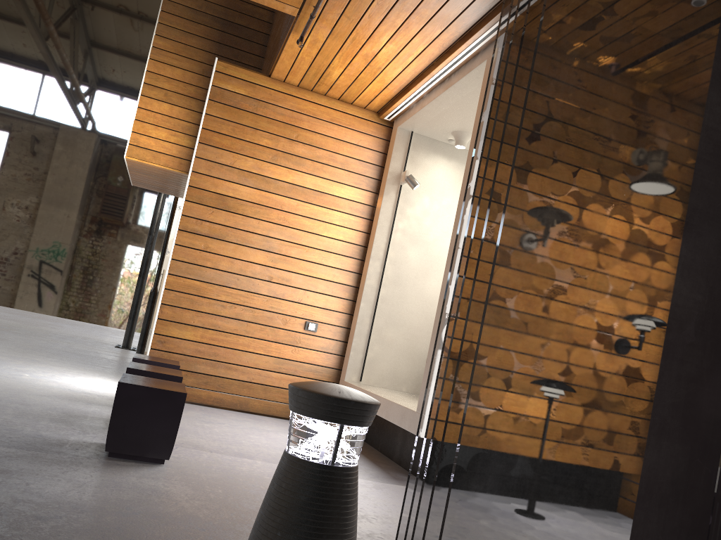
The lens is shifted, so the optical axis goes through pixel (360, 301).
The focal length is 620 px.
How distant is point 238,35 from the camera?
683 centimetres

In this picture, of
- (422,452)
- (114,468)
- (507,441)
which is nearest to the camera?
(507,441)

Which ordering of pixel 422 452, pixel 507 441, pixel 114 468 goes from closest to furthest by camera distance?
pixel 507 441 → pixel 422 452 → pixel 114 468

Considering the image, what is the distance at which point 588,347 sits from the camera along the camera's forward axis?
146 centimetres

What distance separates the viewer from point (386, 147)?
6085 mm

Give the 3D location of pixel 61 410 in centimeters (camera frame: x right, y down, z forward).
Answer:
(-196, 72, 410)

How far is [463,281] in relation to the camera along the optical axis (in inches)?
60.0

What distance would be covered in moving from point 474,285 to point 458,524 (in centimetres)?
54

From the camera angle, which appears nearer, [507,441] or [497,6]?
[507,441]

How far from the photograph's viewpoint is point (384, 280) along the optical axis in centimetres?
588

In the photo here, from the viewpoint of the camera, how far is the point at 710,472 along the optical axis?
1.57 meters

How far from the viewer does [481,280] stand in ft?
4.82

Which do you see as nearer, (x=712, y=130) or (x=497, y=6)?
(x=712, y=130)

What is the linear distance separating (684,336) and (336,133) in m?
4.81

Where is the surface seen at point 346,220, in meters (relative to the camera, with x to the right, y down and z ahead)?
(-0.14, -0.77, 5.96)

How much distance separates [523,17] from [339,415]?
1.13m

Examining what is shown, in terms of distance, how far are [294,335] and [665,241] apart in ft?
14.8

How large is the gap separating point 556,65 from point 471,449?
0.90m

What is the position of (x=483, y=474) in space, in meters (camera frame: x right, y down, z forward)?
(0.27, 0.38, 1.38)

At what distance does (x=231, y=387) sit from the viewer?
563 centimetres

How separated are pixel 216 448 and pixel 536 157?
3087mm

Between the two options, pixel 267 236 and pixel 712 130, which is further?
pixel 267 236

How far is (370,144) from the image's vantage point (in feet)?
19.8
